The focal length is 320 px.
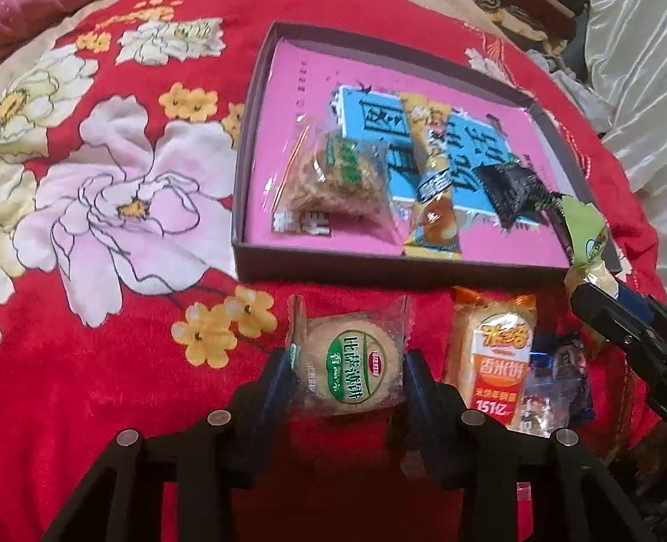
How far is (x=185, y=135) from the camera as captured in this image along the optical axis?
17.0 cm

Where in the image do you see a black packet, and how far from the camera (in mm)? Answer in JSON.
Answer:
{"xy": [507, 194], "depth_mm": 203}

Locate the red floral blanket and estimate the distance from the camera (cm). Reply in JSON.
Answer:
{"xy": [97, 334], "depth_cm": 11.0}

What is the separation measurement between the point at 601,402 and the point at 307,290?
0.795 ft

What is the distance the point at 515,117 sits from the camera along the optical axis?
0.285 m

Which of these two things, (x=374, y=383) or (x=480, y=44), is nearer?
(x=374, y=383)

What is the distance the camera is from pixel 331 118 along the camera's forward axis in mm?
210

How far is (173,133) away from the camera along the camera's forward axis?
0.555 ft

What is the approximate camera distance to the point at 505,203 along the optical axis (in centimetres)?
20.4

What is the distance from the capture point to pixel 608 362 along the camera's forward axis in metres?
0.185

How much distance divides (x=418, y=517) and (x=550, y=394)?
3.74 inches

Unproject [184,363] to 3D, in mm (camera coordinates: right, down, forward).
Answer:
(-62, 38, 118)

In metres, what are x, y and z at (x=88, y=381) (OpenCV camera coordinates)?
(-0.107, 0.047, 0.103)

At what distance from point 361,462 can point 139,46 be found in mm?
325

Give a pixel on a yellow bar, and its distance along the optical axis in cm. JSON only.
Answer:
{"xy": [434, 189], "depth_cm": 16.3}

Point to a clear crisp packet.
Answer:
(336, 179)

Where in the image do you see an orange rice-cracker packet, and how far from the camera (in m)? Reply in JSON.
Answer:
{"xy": [497, 355], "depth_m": 0.137}

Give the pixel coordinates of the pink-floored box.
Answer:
(253, 137)

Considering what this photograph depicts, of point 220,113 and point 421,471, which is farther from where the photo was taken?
point 220,113

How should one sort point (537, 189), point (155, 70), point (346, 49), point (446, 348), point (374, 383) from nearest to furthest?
point (374, 383)
point (446, 348)
point (155, 70)
point (537, 189)
point (346, 49)

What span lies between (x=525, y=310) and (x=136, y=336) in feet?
0.605

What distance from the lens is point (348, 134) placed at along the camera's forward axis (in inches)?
8.16

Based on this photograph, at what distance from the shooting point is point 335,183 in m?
0.151
